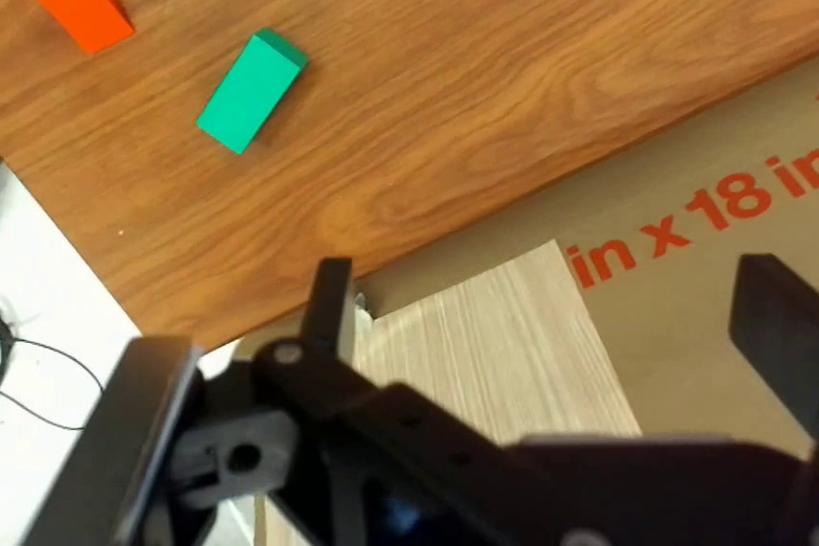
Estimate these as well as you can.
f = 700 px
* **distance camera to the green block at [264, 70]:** 35 centimetres
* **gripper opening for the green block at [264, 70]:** 3 centimetres
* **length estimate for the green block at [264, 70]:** 6 centimetres
